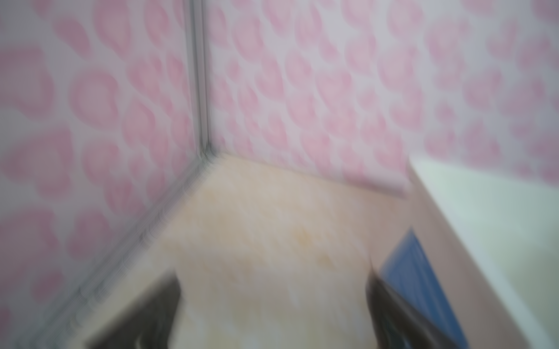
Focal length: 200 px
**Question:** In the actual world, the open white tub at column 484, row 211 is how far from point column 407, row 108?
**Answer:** ~23.2 centimeters

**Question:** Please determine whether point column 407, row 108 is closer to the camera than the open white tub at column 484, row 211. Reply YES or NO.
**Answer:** NO

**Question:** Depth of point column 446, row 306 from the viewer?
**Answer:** Its depth is about 16.8 centimeters.

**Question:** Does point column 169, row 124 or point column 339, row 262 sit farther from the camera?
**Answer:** I'd go with point column 169, row 124.

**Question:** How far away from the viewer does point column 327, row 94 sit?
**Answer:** It's roughly 42.9 centimeters from the lens.

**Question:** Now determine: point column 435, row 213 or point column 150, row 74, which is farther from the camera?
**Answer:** It's point column 150, row 74.

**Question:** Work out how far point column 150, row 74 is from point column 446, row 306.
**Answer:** The distance is about 47.7 centimeters.

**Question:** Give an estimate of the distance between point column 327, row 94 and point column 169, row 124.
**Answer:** The distance is about 34.2 centimeters.

